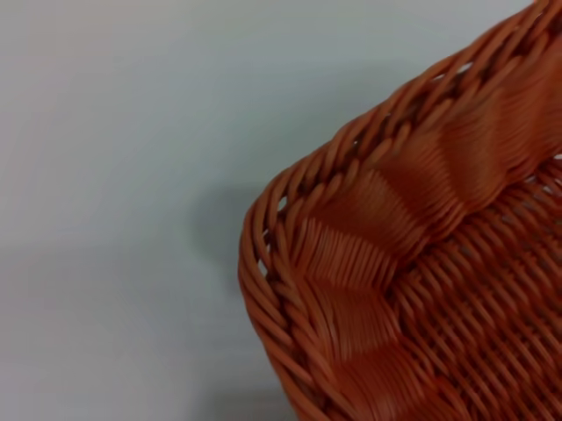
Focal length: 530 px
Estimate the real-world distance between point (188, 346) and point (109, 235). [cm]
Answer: Around 6.4 centimeters, point to point.
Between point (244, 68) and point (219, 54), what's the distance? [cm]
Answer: Roughly 1.5 centimeters.
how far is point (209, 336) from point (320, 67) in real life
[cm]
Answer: I'd say 14.8 centimeters.
